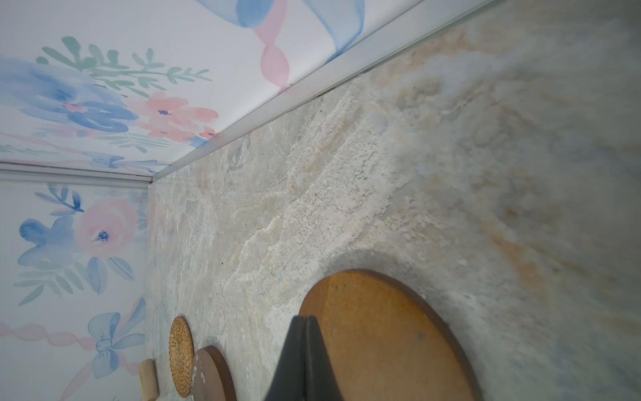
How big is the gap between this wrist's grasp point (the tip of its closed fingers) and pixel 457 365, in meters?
0.068

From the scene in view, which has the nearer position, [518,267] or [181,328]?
[518,267]

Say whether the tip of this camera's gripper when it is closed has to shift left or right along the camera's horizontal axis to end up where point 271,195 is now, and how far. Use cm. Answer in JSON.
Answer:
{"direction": "left", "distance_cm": 2.9}

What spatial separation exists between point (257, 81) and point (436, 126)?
0.550ft

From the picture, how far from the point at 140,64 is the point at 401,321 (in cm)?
26.6

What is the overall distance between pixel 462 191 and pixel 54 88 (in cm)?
36.1

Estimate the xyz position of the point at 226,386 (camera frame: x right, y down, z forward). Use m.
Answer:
(-0.082, 0.188, 0.243)

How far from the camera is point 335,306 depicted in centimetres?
14.1

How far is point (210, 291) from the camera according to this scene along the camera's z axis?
0.972 ft

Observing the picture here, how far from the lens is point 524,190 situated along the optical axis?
9.0 cm

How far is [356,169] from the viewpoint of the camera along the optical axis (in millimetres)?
146

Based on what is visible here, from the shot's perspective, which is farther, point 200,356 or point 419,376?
point 200,356

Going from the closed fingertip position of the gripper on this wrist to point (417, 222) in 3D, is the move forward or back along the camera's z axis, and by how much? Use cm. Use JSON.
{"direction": "forward", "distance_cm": 2.4}

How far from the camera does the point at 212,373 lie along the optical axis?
25.8 centimetres

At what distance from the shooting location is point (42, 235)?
0.508 meters

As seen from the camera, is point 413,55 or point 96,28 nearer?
point 413,55

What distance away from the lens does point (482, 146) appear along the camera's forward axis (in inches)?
3.94

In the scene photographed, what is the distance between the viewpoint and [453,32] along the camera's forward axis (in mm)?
110

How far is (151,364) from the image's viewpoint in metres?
0.479

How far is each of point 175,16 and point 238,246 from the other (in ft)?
0.628

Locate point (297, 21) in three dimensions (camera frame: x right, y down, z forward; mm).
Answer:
(-4, -115, 153)

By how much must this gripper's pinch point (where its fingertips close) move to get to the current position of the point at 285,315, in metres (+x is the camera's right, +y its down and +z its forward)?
(-0.014, 0.041, 0.096)

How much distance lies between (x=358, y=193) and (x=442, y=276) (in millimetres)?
62

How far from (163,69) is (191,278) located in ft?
0.877

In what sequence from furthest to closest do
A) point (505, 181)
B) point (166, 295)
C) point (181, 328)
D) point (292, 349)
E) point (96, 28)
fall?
point (166, 295), point (181, 328), point (96, 28), point (505, 181), point (292, 349)

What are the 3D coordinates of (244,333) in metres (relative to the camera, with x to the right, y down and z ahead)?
(-0.061, 0.130, 0.235)

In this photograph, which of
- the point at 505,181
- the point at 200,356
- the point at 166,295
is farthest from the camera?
the point at 166,295
